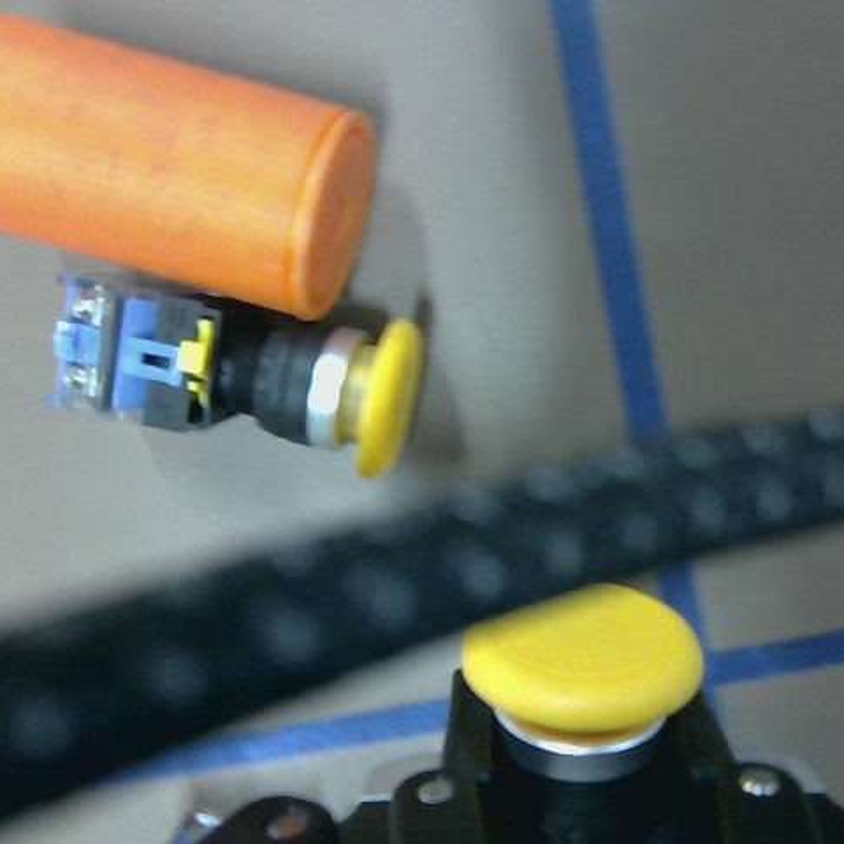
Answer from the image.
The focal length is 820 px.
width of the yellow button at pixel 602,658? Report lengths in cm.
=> The yellow button at pixel 602,658 measures 3.6 centimeters across.
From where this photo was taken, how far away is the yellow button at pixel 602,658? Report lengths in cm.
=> Measured from the camera, the yellow button at pixel 602,658 is 13.1 centimeters away.
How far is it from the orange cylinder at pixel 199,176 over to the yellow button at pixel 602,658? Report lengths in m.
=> A string stretched from the orange cylinder at pixel 199,176 to the yellow button at pixel 602,658 would measure 0.119 meters.
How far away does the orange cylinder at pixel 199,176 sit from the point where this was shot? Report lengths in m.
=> The camera is separated from the orange cylinder at pixel 199,176 by 0.161 meters.
